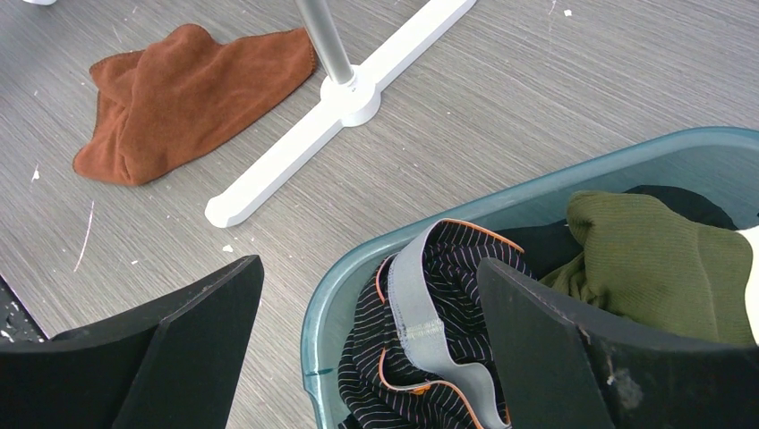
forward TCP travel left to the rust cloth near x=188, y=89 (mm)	279
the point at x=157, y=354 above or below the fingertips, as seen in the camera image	below
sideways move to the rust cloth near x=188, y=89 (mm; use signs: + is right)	-190
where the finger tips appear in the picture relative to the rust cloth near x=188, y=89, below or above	below
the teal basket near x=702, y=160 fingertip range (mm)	257
